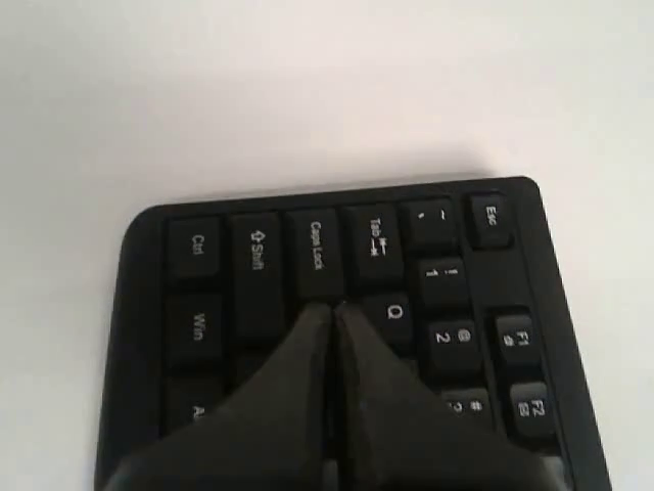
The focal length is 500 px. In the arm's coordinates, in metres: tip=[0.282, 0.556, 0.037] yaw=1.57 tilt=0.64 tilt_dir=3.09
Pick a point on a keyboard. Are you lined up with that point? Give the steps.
Keyboard: at (446, 263)
Spot straight below the gripper: (322, 367)
Offset right in the image: about 0.037 m
Offset up in the image: about 0.031 m
Image right, in the arm's axes = (cos(yaw), sin(yaw)) = (cos(1.57), sin(1.57)) = (0.001, 1.000)
Image up, in the arm's axes = (-sin(yaw), cos(yaw)) = (-1.000, 0.001)
Move = offset right * image right + offset up * image up = 0.037 * (0.001, 1.000) + 0.031 * (-1.000, 0.001) = (-0.031, 0.037) m
Goal = tip + move = (0.282, 0.556) + (-0.031, 0.037) = (0.251, 0.593) m
Distance to move = sqrt((-0.031)^2 + 0.037^2) = 0.048 m
Lined up (within 0.02 m)? 0.048 >= 0.02, so no
